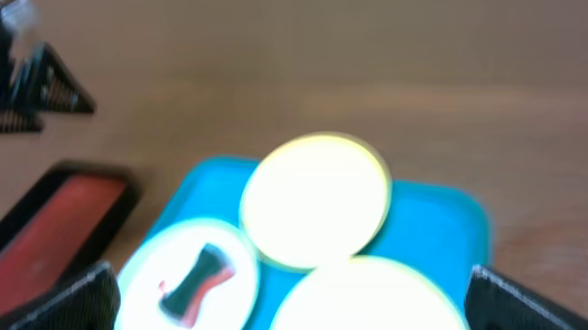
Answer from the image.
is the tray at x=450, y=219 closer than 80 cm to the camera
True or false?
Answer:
true
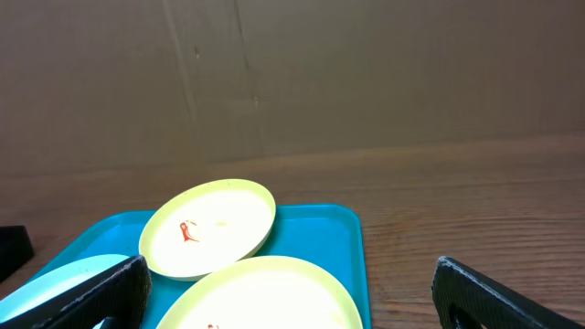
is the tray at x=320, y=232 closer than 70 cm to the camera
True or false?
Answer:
true
